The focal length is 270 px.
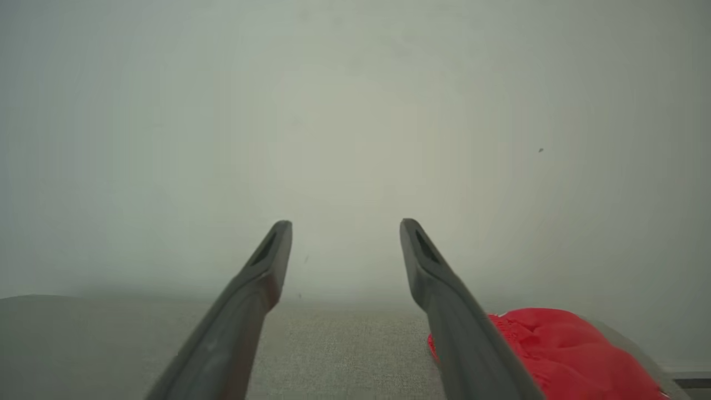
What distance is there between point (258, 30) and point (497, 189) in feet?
1.413

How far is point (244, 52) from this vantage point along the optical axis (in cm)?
37.5

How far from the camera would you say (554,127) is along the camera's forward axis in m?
0.396

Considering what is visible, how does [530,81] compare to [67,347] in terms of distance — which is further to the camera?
[530,81]

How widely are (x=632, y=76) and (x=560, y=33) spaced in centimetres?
13.3

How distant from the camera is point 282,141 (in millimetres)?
425

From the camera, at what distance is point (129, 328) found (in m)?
0.302

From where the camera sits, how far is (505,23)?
0.347 meters

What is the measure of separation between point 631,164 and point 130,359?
28.05 inches

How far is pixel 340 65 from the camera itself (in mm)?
378

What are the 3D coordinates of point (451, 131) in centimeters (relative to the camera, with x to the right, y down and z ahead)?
(15.0, -10.2, 40.8)

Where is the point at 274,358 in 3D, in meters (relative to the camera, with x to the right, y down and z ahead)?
(-0.080, 0.163, 0.277)

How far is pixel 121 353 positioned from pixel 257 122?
1.065ft

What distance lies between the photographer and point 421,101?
0.393m

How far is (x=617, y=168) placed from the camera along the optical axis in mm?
411

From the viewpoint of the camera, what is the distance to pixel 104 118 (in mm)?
418

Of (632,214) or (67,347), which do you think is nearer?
(67,347)

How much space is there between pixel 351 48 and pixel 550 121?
0.308 m

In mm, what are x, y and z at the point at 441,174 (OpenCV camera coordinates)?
(143, -40, 439)

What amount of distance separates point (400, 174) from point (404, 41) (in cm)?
19.0
